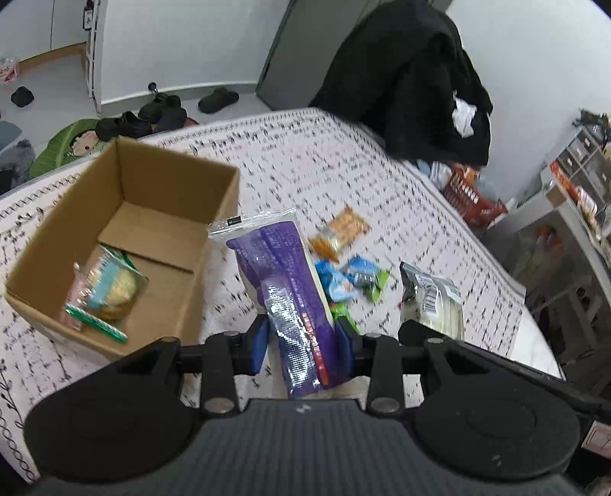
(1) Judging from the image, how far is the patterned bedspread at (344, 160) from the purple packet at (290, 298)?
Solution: Approx. 42.4 centimeters.
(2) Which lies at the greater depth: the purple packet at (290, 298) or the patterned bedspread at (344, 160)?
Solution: The patterned bedspread.
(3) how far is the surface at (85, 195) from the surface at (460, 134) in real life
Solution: Approx. 78.4 centimeters.
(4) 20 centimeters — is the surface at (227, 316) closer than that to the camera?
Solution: No.
